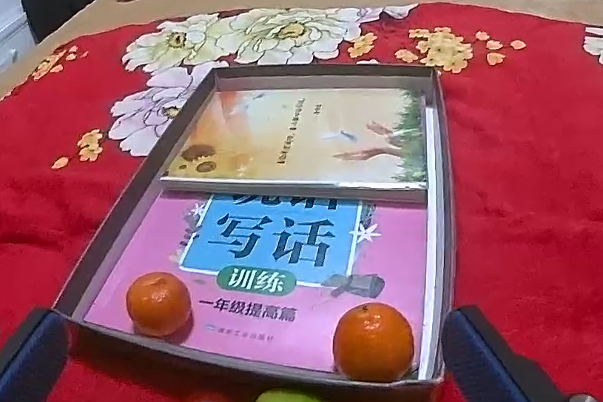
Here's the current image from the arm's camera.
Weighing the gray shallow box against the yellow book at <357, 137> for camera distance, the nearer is the gray shallow box.
